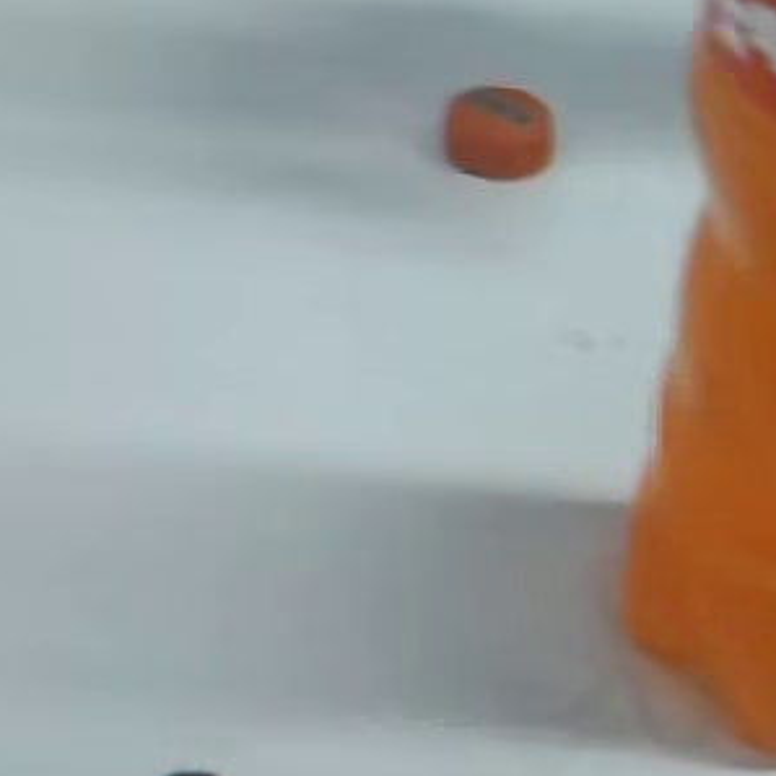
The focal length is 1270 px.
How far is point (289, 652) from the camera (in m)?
0.221
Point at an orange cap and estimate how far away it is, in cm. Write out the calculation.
Position in the image: (502, 128)
Endpoints: (445, 132), (554, 132)
Size in pixels = 554 − 445 = 109 px
Actual size ≈ 2.9 cm
Distance from the camera = focal length × actual size ÷ size in pixels = 1270 × 2.9 ÷ 109 = 33.8 cm
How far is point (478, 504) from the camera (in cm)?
24.9
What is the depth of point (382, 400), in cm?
26.8
